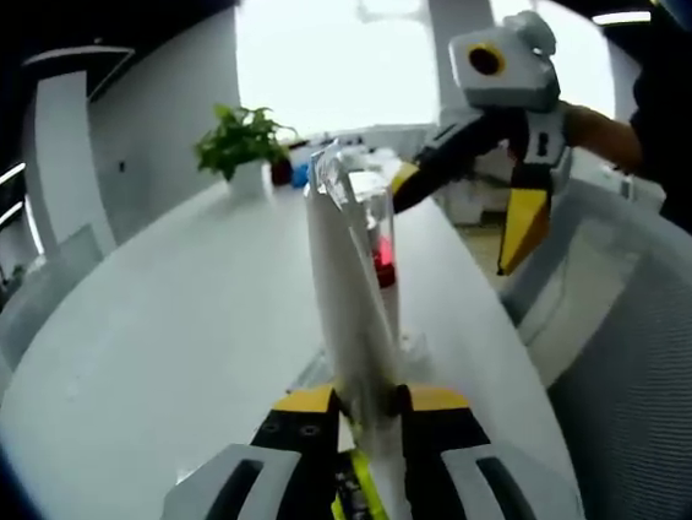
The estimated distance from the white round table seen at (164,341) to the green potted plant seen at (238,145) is 27 in.
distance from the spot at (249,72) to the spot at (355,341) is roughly 99 in
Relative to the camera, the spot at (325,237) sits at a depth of 3 in.
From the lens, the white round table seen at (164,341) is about 11 in away.
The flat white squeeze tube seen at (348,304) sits 3 in from the camera.
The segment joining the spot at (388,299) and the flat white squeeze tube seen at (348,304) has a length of 2 in.
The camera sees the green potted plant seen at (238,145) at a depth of 29 in.
